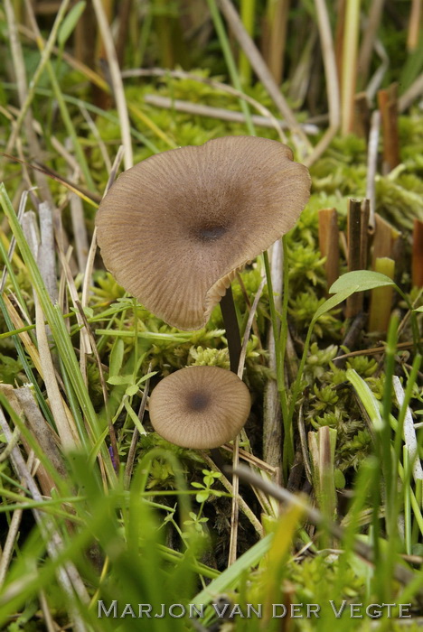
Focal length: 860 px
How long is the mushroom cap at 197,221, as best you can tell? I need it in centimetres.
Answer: 3.8 cm
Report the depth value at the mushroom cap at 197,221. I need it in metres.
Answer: 0.157 m
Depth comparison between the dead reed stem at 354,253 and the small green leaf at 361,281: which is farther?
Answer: the dead reed stem
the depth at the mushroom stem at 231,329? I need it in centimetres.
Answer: 16.2 cm
